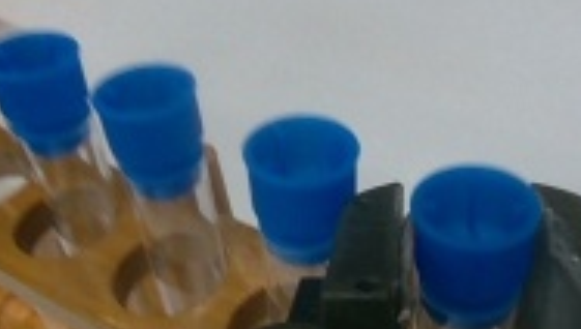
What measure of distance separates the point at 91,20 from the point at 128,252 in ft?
0.97

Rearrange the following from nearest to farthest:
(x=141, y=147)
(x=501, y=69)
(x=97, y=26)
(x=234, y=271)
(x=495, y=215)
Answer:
1. (x=495, y=215)
2. (x=141, y=147)
3. (x=234, y=271)
4. (x=501, y=69)
5. (x=97, y=26)

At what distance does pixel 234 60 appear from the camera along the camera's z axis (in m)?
0.36

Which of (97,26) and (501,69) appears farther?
(97,26)

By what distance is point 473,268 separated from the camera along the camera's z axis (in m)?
0.08

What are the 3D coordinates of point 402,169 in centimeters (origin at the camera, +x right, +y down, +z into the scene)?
(4.6, 0.2, 27.4)

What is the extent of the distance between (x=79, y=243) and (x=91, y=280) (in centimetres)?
1.2

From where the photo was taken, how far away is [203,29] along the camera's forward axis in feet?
1.26

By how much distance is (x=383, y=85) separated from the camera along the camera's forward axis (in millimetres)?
320

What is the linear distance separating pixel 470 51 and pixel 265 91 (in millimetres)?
102

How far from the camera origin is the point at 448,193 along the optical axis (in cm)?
8.1

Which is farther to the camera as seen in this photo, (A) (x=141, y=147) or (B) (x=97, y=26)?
(B) (x=97, y=26)

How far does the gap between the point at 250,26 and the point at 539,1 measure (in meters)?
0.16

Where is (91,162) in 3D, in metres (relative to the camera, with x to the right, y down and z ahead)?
(-0.038, 0.000, 0.141)

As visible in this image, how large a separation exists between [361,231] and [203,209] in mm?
50

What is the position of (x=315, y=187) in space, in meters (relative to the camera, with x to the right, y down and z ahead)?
(0.003, 0.003, 0.080)

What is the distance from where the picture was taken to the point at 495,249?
0.250 feet

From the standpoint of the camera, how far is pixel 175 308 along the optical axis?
0.431 ft

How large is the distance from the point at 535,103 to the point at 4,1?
32.4 centimetres

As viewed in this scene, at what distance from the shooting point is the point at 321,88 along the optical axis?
326 mm

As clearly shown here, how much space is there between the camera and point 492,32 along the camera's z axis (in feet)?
1.11

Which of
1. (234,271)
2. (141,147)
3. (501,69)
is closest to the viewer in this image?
(141,147)

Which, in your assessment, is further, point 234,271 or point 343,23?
point 343,23
